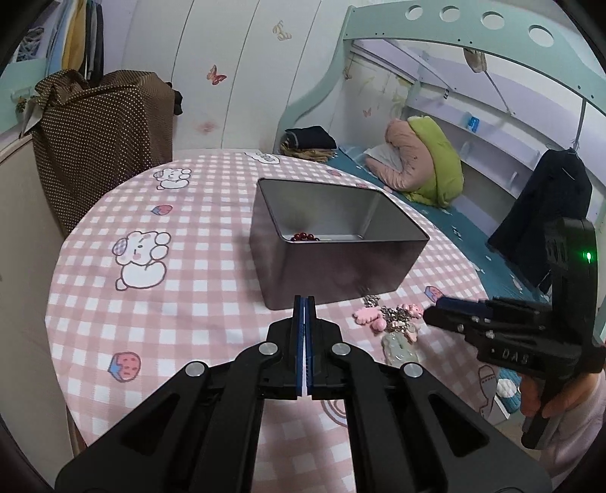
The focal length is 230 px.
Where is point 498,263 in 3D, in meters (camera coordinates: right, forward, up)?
(1.180, 1.039, -0.118)

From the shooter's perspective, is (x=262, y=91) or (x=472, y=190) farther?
(x=472, y=190)

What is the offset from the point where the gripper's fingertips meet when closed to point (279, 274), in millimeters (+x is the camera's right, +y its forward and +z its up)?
(-16, 24, 14)

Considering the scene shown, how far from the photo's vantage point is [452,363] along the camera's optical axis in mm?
164

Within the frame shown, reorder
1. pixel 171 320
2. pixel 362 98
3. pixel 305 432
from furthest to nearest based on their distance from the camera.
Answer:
pixel 362 98 > pixel 171 320 > pixel 305 432

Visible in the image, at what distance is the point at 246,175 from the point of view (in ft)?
1.207

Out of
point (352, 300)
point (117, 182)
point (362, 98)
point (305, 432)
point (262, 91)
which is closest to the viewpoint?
point (305, 432)

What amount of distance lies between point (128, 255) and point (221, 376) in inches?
6.95

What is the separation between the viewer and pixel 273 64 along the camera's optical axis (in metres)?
1.157

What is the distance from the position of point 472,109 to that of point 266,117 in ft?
5.295

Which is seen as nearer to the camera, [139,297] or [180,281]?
[139,297]

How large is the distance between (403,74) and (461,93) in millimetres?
537

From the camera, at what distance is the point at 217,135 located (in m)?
1.328

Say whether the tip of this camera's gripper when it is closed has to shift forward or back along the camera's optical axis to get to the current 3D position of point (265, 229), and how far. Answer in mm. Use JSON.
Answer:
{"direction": "forward", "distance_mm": 40}

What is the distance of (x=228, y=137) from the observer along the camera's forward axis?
137.4 centimetres

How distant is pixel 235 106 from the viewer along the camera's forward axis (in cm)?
125.4

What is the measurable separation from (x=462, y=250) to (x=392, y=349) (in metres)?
1.143

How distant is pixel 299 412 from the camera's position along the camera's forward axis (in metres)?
0.117

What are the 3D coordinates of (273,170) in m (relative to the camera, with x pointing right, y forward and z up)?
(-0.054, 0.406, 0.132)

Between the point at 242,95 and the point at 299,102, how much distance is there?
0.397m

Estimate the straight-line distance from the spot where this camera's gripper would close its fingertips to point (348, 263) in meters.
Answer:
0.055

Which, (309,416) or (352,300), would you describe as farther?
(352,300)

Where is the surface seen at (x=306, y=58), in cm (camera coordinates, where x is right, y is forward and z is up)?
(1.8, 119.7, 124.4)

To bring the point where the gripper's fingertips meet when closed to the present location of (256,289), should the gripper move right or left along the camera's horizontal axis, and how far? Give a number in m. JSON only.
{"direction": "left", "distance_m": 0.039}

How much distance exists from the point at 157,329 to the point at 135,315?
2.3cm

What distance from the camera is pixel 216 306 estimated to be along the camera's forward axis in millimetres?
166

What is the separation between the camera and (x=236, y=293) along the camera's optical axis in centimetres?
18.1
